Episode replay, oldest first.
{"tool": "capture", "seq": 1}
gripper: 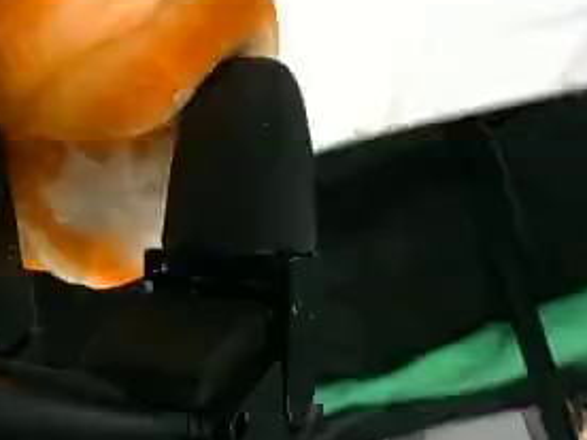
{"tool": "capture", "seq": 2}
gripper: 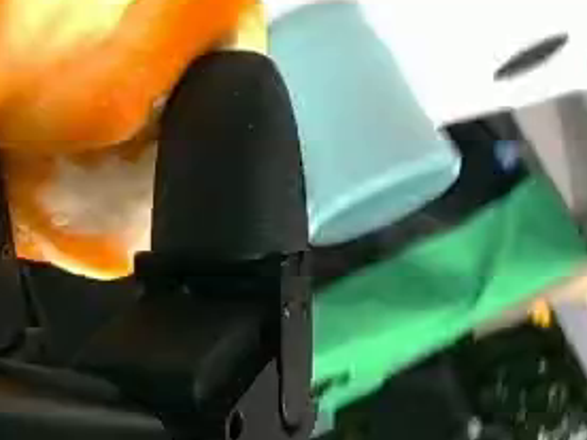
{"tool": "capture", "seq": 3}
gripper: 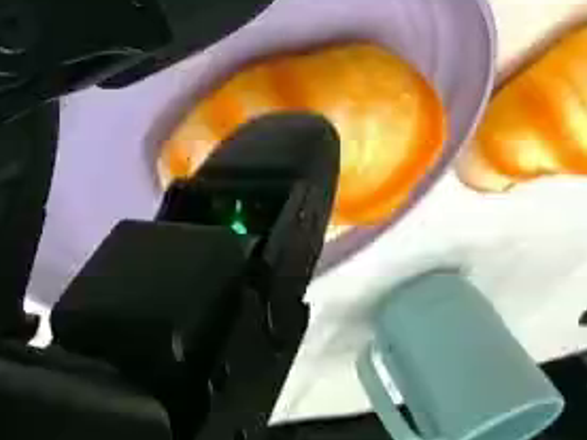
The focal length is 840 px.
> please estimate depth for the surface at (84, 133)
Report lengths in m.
0.278
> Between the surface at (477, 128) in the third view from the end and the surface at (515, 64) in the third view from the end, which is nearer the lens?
surface at (515, 64) in the third view from the end
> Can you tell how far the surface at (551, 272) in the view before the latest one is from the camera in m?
1.102
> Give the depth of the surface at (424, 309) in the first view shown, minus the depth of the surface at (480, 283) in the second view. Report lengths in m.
-0.289
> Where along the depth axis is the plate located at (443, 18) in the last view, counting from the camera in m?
0.304
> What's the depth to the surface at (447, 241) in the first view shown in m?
0.730
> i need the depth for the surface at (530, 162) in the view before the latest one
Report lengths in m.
1.127
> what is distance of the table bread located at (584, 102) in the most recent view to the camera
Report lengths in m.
0.352
